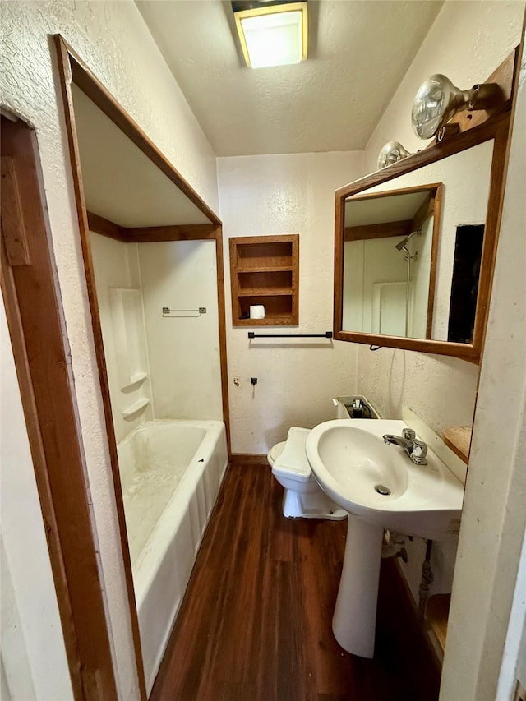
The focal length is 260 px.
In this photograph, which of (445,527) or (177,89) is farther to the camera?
(177,89)

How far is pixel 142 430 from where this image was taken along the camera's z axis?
2.25 m

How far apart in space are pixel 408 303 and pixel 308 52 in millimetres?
1183

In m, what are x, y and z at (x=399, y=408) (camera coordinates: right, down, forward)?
(0.74, 0.31, 1.43)

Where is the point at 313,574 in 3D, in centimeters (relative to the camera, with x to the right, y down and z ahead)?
(27, 120, 141)

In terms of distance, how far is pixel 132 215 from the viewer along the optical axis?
1796 mm

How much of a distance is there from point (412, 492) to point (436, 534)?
12cm

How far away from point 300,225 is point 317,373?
47.1 inches

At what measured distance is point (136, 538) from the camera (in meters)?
1.60

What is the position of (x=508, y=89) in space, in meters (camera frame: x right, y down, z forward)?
(0.59, -0.63, 0.63)

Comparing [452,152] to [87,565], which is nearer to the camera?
[87,565]

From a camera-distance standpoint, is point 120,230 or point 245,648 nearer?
point 245,648

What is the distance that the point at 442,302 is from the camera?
0.94 m

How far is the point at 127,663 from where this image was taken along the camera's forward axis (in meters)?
0.82

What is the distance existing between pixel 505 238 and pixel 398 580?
66.8 inches

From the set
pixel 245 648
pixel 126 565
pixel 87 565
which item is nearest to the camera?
pixel 87 565

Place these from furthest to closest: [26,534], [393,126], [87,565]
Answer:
[393,126] > [87,565] > [26,534]

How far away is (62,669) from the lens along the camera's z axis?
62cm

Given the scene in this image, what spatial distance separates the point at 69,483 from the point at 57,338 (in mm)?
356

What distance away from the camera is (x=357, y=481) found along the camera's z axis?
3.64 ft

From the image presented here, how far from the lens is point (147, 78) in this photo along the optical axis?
38.4 inches

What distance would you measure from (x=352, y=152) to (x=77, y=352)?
2.26 metres

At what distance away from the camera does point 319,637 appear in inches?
44.8
